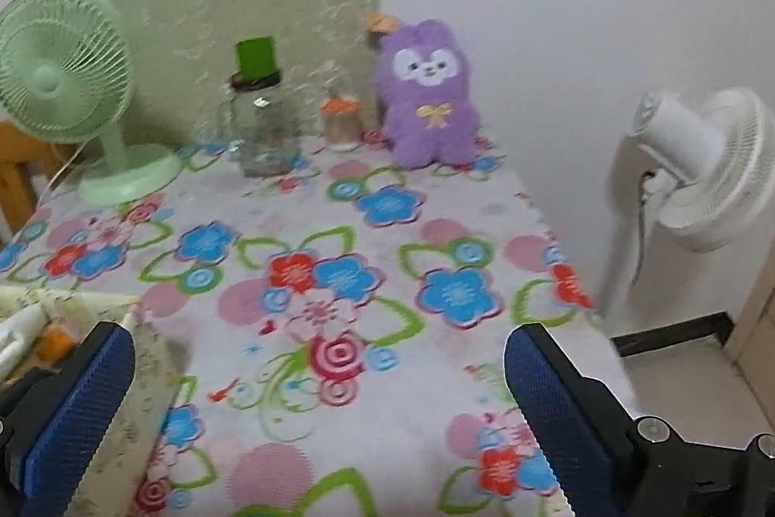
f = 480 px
Operator: In a swap of the purple plush bunny and the green lid, is the green lid's trip across the image toward the left or right?
Robot: right
Operator: If the arm carries something sideways from the mint-green desk fan to the purple plush bunny, which direction does it move across the picture, left or right?
Robot: right
Operator: Would a left-to-right scan of this photo reach the mint-green desk fan before the green lid?
Robot: yes
